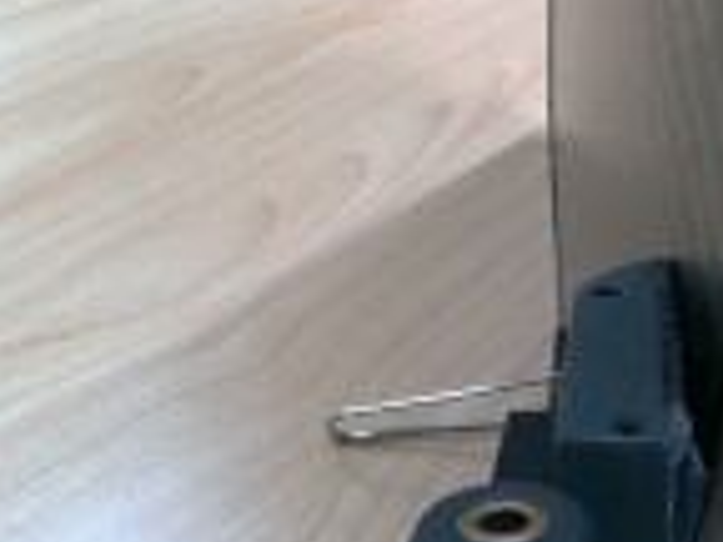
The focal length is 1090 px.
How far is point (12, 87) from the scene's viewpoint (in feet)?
1.309

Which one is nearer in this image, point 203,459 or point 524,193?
point 203,459

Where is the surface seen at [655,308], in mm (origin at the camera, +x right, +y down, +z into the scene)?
(27, 3, 99)

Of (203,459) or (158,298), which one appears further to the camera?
(158,298)

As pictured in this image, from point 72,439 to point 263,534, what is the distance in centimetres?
5.7

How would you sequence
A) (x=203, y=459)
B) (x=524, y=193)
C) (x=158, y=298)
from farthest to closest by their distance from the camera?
(x=524, y=193) > (x=158, y=298) > (x=203, y=459)

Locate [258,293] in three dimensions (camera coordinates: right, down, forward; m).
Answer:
(-0.030, 0.008, 0.361)

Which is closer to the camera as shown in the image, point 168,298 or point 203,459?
point 203,459

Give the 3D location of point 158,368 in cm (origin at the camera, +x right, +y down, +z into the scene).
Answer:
(-5.6, 2.9, 33.7)

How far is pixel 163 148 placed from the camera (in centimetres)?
39.4

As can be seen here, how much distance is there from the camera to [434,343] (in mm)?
361

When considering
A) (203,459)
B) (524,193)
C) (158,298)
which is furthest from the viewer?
(524,193)

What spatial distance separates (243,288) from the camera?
1.187 ft

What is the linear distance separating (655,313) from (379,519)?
0.230 metres

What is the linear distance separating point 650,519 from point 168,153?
1.086 feet

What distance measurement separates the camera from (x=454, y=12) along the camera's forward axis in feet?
1.567

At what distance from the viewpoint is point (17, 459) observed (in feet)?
1.023

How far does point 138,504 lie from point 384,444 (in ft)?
0.229

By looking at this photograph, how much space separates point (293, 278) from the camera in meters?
0.367

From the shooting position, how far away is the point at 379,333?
1.178 ft

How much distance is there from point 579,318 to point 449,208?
1.001 ft

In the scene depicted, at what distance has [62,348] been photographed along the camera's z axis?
336 mm

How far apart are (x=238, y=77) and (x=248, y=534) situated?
0.183 m
